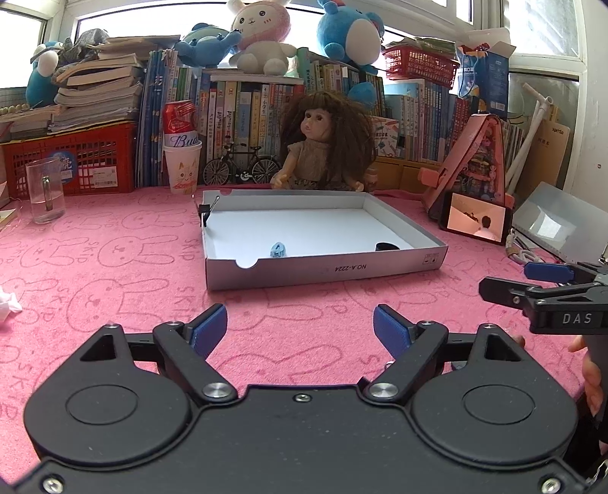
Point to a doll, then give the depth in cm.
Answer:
(323,144), 53.1 cm

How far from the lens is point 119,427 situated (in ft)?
0.128

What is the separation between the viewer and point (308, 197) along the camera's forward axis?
0.495 meters

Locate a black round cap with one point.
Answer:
[387,246]

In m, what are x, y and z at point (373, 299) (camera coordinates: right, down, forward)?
(0.073, 0.062, 0.280)

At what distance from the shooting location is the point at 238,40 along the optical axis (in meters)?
0.508

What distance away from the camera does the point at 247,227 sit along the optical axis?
15.80 inches

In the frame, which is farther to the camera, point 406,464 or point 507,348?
point 507,348

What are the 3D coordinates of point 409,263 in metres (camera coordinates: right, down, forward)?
(0.130, 0.029, 0.328)

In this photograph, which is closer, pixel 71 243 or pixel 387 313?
pixel 387 313

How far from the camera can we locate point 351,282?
1.006ft

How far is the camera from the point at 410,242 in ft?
1.358

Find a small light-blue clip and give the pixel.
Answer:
(277, 250)

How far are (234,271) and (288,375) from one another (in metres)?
0.111

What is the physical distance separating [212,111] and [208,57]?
5.38 inches

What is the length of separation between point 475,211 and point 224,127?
21.83 inches

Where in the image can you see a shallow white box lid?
(323, 268)

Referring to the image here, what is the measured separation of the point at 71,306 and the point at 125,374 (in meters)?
0.225

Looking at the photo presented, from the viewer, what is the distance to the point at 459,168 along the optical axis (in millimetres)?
486

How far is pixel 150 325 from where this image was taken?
20.5 centimetres

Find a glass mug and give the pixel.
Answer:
[45,190]

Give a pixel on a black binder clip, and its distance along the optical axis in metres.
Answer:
(205,211), 0.350 metres

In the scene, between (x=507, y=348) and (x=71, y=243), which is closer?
(x=507, y=348)
